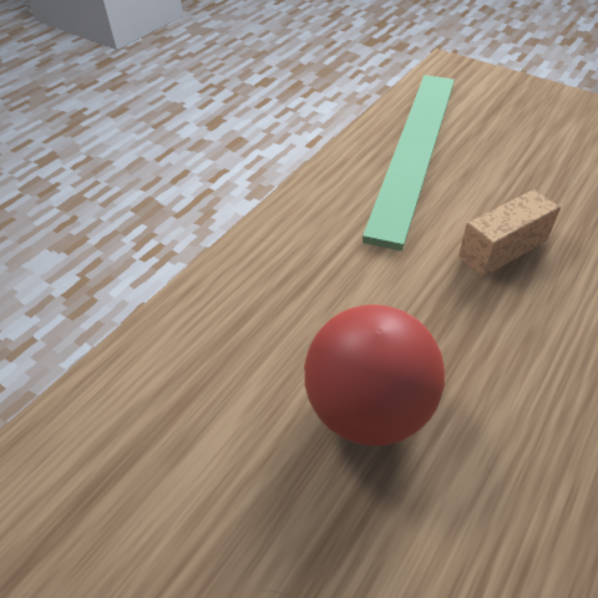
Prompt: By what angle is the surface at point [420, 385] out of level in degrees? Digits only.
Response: 51

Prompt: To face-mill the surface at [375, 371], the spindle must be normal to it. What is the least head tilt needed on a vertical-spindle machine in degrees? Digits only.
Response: 34

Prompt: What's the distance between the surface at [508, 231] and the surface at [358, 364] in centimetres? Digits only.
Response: 15.8

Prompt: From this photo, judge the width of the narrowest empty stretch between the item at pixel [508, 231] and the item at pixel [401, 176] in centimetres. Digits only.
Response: 3.6

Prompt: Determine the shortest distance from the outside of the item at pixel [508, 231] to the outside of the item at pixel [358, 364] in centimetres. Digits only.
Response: 8.9

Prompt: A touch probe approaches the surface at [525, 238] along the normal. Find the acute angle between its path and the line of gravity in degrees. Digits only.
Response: 90

